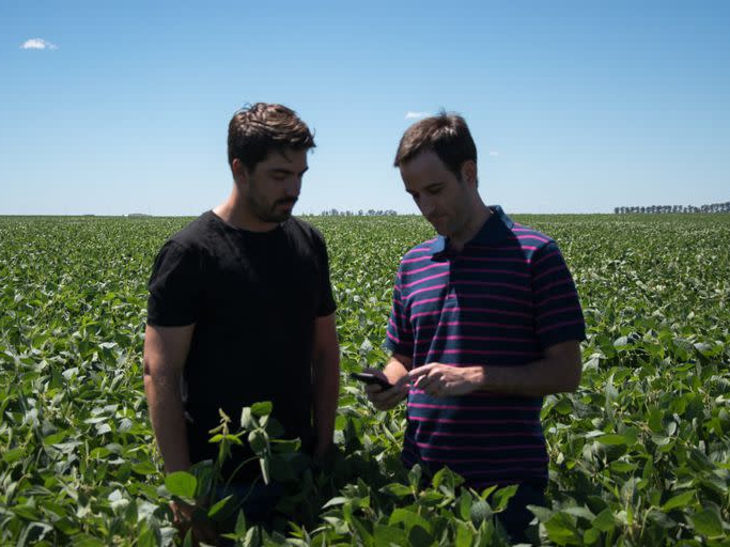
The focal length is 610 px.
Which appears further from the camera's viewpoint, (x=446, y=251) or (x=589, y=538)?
(x=446, y=251)

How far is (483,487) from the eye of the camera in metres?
2.11

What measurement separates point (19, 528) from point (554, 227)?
33.0 m

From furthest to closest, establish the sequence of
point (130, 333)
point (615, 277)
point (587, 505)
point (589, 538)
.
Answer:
point (615, 277), point (130, 333), point (587, 505), point (589, 538)

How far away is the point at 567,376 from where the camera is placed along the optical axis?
2.04 metres

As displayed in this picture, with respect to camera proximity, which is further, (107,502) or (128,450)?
(128,450)

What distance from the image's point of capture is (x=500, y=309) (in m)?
2.11

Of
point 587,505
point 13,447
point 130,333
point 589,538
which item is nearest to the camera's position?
point 589,538

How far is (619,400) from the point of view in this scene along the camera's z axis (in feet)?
9.97

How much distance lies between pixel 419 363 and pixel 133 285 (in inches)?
276

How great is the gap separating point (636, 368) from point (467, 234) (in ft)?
9.66

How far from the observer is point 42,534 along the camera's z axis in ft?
5.87

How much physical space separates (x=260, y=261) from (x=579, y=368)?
3.95 feet

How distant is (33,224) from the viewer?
122 ft

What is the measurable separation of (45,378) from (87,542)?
1919mm

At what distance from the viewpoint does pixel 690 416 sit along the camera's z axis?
2984 mm

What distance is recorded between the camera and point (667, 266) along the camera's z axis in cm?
1260

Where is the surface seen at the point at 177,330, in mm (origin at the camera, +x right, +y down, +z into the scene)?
(-668, 204, 2169)

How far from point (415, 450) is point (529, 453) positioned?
0.41 metres

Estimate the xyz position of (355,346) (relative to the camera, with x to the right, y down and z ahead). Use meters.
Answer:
(-0.07, 0.55, 4.59)

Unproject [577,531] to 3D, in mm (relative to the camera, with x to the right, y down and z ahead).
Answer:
(621, 754, 1796)

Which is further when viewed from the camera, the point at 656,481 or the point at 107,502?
the point at 656,481

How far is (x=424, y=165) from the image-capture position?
2.08m
